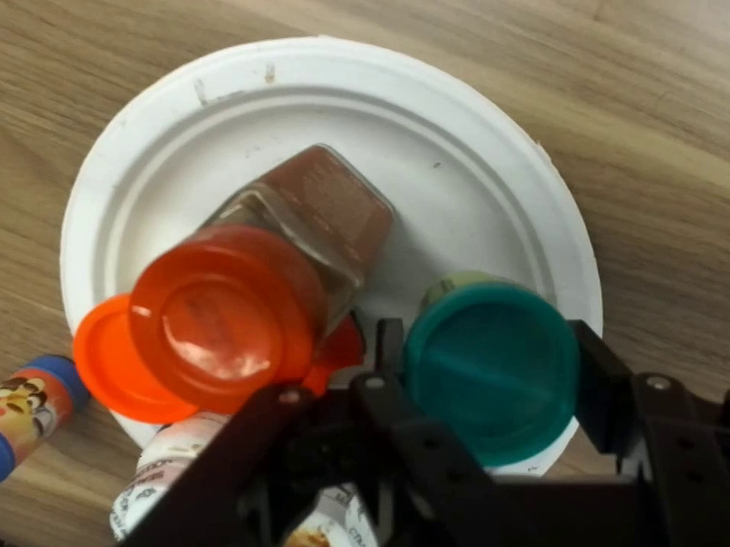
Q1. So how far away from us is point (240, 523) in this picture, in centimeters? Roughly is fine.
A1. 9

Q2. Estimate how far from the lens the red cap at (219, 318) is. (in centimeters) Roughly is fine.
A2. 12

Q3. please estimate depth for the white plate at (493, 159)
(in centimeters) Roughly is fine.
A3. 19

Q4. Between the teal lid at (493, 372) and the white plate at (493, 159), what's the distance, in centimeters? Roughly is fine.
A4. 7

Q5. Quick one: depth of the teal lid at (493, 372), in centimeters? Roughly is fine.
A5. 15

